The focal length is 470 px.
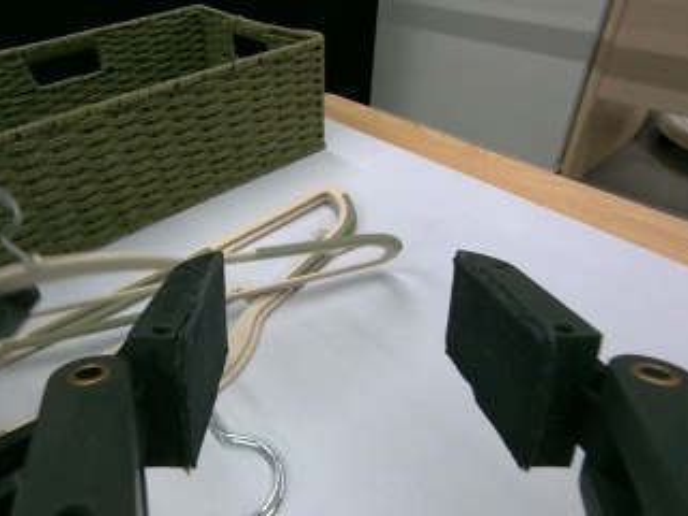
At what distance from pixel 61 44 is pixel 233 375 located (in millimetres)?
459

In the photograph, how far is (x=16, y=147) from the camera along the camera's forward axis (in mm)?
315

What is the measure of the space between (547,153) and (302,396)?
4.740 ft

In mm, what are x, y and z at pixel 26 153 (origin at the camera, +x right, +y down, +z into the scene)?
(-235, -77, 322)

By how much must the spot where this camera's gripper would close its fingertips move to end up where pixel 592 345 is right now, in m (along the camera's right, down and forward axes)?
(0.039, 0.006, -0.040)

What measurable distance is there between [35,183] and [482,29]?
4.713 feet

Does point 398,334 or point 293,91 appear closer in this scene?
point 398,334

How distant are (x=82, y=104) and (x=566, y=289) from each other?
0.568 metres

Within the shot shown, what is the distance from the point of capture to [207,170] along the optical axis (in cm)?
43.8

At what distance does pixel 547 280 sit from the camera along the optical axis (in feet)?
1.185

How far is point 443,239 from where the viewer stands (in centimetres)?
40.0

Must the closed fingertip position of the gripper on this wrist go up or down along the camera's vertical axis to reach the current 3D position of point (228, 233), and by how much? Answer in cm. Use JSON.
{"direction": "up", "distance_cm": 2.8}

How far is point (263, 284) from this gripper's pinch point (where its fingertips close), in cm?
25.3

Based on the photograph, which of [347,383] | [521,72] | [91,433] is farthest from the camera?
[521,72]

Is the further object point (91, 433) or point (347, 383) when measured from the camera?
point (347, 383)

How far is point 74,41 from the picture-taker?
512mm

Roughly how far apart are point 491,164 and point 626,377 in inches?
19.57

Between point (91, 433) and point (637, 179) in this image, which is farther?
point (637, 179)

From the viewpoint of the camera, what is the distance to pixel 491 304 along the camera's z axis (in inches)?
3.46

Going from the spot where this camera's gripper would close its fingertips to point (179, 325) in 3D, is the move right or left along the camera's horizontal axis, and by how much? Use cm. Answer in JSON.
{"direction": "left", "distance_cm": 2.4}

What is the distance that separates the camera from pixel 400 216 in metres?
0.428

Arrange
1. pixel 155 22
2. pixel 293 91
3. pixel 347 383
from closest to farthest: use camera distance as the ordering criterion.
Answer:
pixel 347 383, pixel 293 91, pixel 155 22

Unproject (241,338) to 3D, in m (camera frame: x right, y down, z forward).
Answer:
(-0.070, 0.055, 0.314)

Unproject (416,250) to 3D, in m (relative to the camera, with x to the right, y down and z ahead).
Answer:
(0.058, -0.006, 0.391)

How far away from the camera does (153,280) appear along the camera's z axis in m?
0.358

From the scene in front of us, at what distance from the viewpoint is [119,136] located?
1.193ft

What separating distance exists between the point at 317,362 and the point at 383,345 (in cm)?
4.6
